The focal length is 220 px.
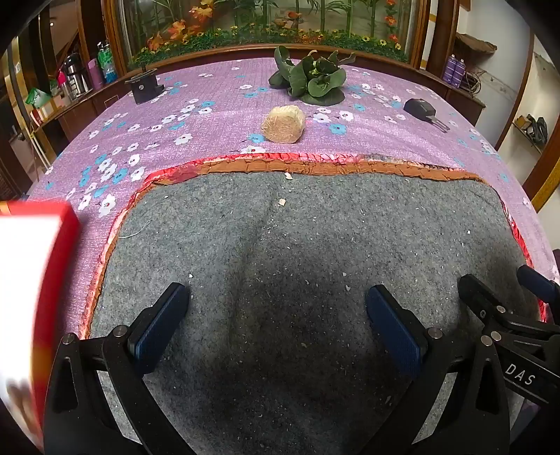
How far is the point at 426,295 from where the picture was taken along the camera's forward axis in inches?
4.27

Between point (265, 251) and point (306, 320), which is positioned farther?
point (265, 251)

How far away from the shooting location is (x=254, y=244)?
0.129m

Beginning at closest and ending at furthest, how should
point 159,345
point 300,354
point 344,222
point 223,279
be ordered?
point 159,345 → point 300,354 → point 223,279 → point 344,222

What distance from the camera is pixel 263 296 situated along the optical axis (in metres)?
0.111

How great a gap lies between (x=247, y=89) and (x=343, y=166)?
252 millimetres

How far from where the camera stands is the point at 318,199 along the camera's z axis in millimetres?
149

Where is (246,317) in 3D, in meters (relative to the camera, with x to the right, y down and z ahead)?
(-0.016, 0.046, 0.104)

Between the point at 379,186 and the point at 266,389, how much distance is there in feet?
0.522

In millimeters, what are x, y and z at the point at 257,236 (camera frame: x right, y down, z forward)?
(-12, 4, 133)

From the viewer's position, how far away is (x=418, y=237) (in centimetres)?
13.3

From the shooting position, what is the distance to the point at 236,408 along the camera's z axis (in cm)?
7.5

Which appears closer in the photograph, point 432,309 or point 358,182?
point 432,309

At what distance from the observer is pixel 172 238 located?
129 millimetres

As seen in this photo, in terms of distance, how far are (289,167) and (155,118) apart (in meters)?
0.250

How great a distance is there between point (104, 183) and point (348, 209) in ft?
0.799

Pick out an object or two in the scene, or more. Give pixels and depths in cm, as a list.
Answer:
- black block (144, 88): 30.2 cm
- grey felt mat (298, 228): 13.7 cm
- purple flowered cloth (217, 130): 22.0 cm

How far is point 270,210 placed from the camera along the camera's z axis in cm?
14.3
